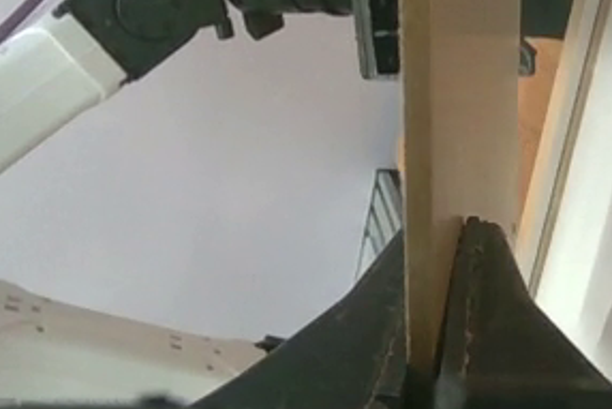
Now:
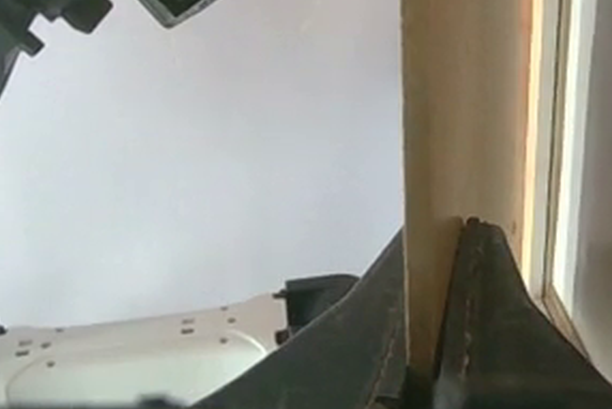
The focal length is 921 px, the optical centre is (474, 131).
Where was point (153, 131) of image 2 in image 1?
[105, 181]
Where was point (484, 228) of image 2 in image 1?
on the gripper
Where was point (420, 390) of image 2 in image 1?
on the gripper
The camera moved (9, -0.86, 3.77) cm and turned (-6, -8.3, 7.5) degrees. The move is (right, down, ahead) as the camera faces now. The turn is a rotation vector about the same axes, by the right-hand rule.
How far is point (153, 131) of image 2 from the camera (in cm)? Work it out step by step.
Match in image 1: (105, 181)
Lens distortion: small
Corrected for the turn = (105, 181) rotated by (6, 8.3, -7.5) degrees = (256, 122)
Disparity in x = 256 - 153 = 103 px
Pixels from centre = 256 - 474 = -218 px
Depth = (focal length * move right - pixels from centre * move ahead) / disparity = (921 * 9 - (-218) * 3.77) / 103 = (8289 - (-821.86)) / 103 = 9110.86 / 103 = 88.5 cm
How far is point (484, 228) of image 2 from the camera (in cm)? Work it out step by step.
Match in image 1: it moves with the camera, so can't triangulate
Depth by eye ≈ 13.6 cm
